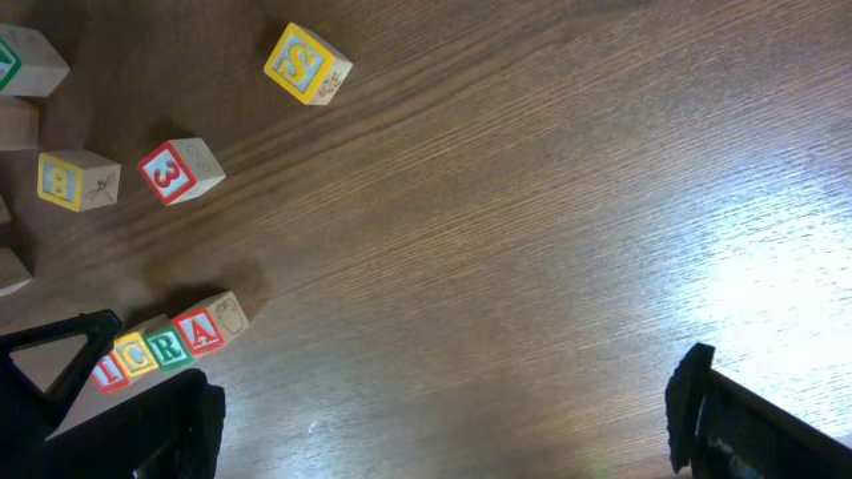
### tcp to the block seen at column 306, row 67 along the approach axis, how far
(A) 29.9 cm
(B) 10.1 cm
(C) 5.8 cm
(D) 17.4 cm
D

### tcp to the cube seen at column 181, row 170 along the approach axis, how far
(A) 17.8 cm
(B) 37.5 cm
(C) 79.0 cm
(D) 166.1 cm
A

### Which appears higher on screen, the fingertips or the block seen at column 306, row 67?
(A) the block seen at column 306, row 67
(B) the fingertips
A

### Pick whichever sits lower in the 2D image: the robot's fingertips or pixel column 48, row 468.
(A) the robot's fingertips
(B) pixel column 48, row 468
B

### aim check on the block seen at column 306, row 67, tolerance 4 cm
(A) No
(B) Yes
A

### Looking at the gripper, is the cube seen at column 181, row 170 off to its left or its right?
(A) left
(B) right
A

